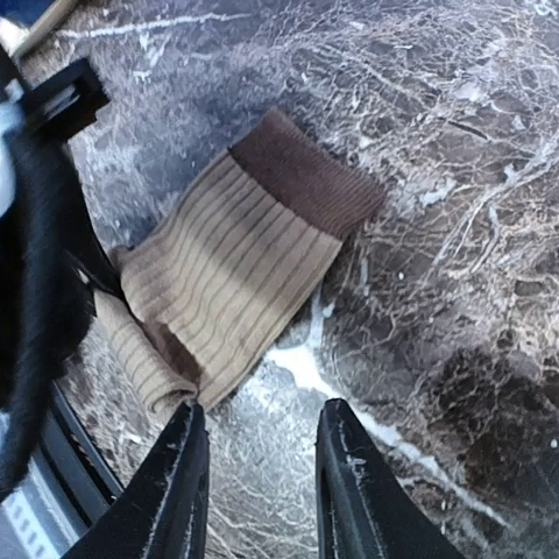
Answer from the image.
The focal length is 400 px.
I'm trying to figure out which is smaller in real life, the darker brown ribbed cuff or the tan sock. Which is it? -> the darker brown ribbed cuff
Keeping the tan sock where it is, which way must the darker brown ribbed cuff be moved to reach it, right or left? -> left
Using the tan sock as the origin, is the darker brown ribbed cuff up or down along the image's vertical axis? -> up
